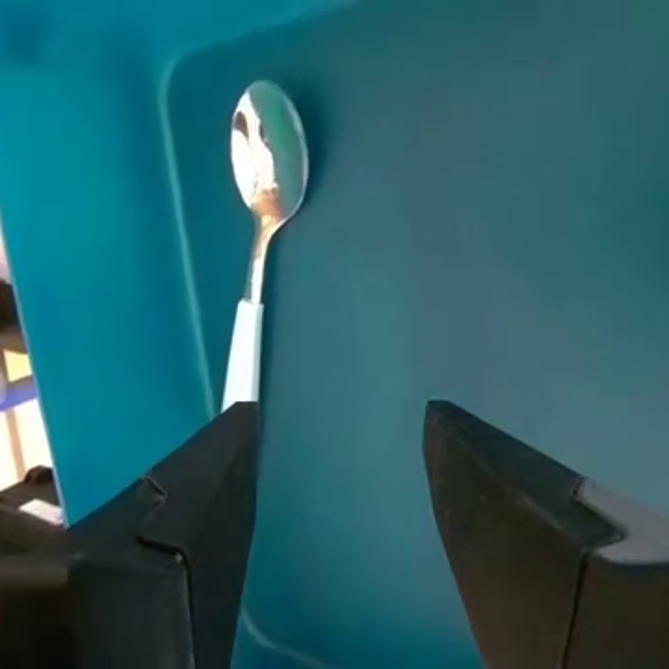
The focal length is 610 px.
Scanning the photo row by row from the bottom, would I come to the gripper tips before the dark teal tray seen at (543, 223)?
yes
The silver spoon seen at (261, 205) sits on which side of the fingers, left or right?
left
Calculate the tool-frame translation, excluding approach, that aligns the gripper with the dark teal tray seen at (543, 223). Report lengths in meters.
right by 0.053 m; up by 0.027 m
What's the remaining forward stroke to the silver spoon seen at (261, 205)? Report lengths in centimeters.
10.1 cm
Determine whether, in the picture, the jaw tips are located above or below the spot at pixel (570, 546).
above
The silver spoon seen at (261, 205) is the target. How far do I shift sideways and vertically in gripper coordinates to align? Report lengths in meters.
left by 0.022 m; up by 0.026 m
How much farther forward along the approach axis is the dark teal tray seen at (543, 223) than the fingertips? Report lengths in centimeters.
6.0 cm
